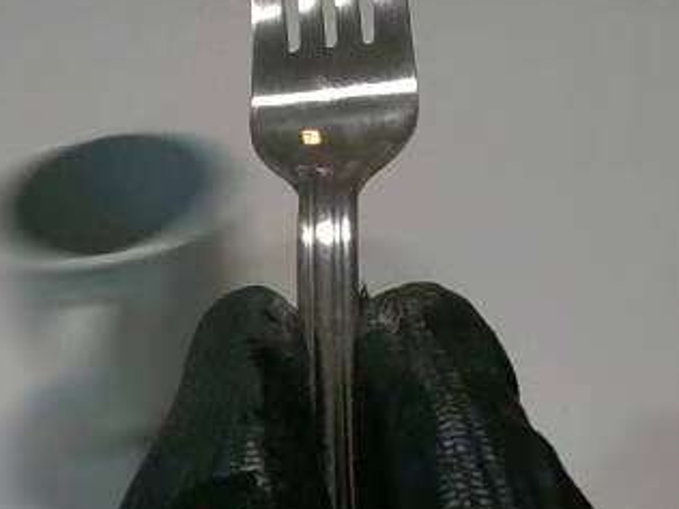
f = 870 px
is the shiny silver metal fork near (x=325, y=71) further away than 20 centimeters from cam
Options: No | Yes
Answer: No
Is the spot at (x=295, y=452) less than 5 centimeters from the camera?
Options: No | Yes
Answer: No
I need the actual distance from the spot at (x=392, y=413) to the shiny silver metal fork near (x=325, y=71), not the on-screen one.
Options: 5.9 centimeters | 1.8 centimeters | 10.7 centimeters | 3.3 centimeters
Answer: 5.9 centimeters
